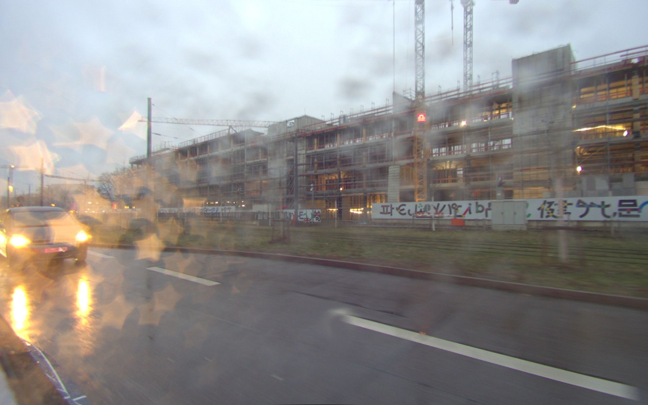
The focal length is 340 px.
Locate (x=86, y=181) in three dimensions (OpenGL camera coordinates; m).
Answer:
(-23.96, 1.98, -34.67)

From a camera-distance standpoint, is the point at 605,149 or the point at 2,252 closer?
the point at 2,252

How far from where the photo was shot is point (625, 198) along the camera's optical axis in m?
27.9

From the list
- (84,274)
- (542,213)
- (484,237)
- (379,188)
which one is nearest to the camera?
(84,274)

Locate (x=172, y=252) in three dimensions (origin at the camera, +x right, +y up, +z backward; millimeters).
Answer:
(-5069, -1717, -11647)

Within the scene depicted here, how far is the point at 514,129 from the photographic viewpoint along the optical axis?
40189 millimetres

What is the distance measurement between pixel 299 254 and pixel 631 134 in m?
40.0

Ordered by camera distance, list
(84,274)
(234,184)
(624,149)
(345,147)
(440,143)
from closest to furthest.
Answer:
(84,274) → (624,149) → (440,143) → (345,147) → (234,184)

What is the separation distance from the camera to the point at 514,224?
2373 cm

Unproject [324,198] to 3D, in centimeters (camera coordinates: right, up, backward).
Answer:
(101, 53, -5789)

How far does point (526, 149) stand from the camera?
39.4 m

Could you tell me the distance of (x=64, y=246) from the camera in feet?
30.9

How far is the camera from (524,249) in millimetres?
13225

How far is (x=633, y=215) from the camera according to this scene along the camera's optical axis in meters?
27.4

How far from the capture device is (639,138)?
33005 millimetres

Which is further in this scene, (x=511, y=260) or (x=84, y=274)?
(x=511, y=260)

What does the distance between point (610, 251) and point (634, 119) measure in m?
29.3

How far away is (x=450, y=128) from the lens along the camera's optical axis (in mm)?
45358

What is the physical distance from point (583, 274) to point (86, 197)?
1595 inches

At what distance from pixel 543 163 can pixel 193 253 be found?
133 ft

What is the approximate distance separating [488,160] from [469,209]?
11.1 meters

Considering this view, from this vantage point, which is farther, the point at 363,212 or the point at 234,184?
the point at 234,184

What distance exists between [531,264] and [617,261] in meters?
3.28
